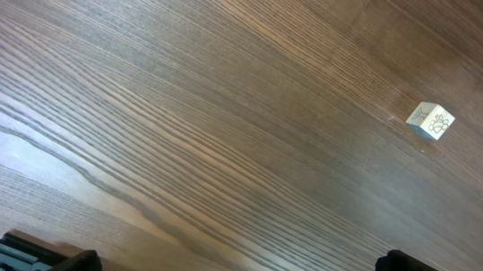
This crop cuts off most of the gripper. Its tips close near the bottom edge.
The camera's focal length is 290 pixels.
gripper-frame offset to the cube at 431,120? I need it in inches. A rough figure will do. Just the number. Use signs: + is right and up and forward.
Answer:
[+8, -1, +10]
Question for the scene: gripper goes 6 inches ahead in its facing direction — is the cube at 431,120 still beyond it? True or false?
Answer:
true
